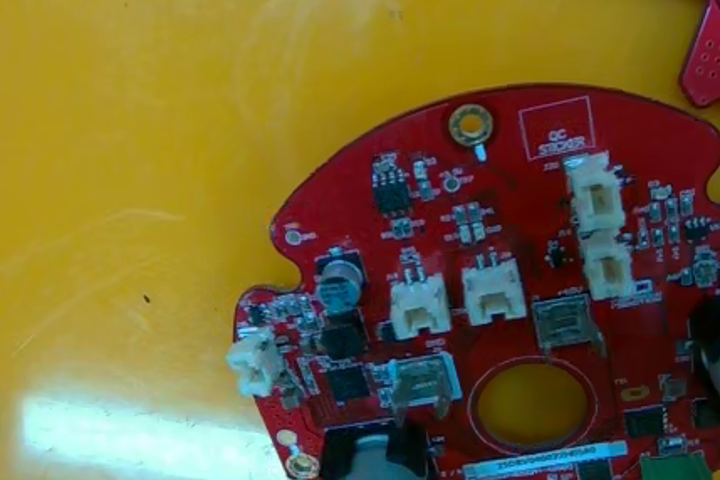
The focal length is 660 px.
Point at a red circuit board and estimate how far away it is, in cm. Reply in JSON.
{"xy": [521, 197], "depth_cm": 9.4}
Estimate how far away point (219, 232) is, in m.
0.111
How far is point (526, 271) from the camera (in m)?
0.098
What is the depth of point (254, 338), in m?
0.104
